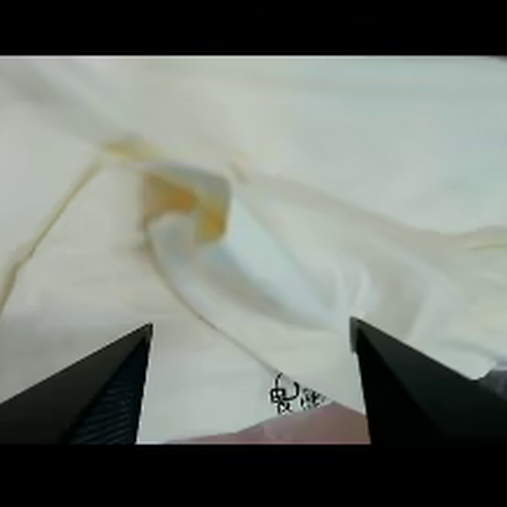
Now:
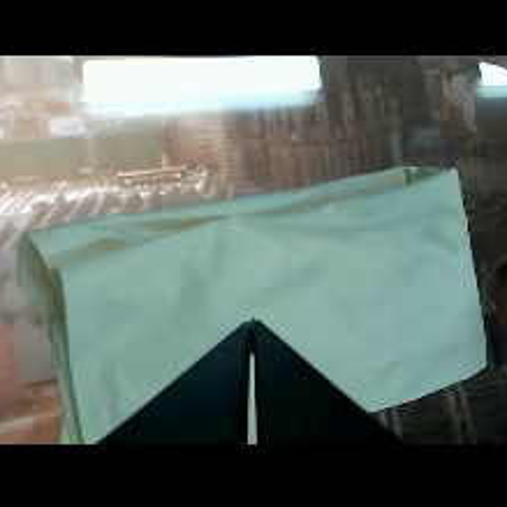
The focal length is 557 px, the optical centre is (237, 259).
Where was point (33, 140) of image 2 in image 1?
out of view
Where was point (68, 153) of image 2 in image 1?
out of view
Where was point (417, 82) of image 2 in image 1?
out of view
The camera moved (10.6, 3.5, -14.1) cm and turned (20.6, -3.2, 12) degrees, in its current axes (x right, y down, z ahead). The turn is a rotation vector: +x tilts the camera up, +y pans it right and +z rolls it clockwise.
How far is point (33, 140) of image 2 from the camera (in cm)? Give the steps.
Same point in image 1: out of view, so can't triangulate
Depth ≈ 37.7 cm
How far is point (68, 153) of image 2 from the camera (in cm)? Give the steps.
Same point in image 1: out of view, so can't triangulate
Depth ≈ 38.4 cm
